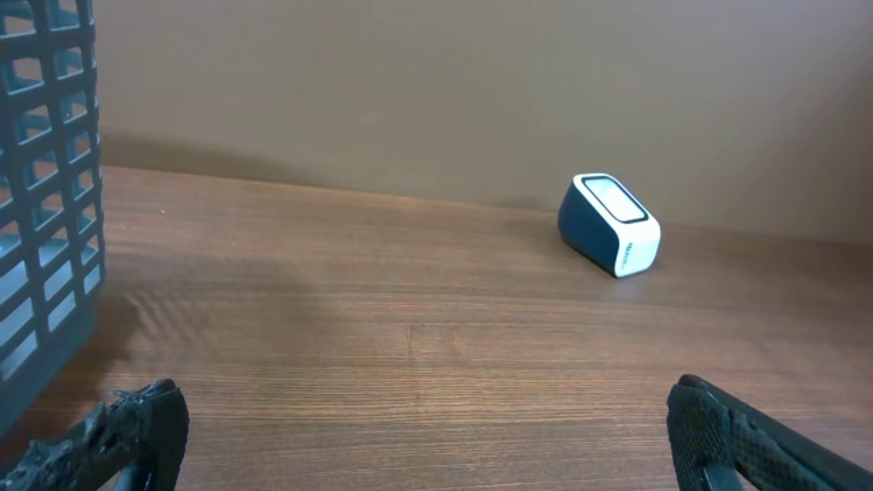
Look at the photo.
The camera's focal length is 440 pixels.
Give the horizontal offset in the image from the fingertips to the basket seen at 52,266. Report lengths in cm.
From here, 20.9 centimeters to the left.
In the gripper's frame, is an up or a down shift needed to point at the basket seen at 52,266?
The gripper should go down.
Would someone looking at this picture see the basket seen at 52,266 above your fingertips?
Yes.
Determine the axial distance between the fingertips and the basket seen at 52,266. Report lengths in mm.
The basket seen at 52,266: 137 millimeters.
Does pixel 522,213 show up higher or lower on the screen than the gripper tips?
In the picture, pixel 522,213 appears higher than the gripper tips.
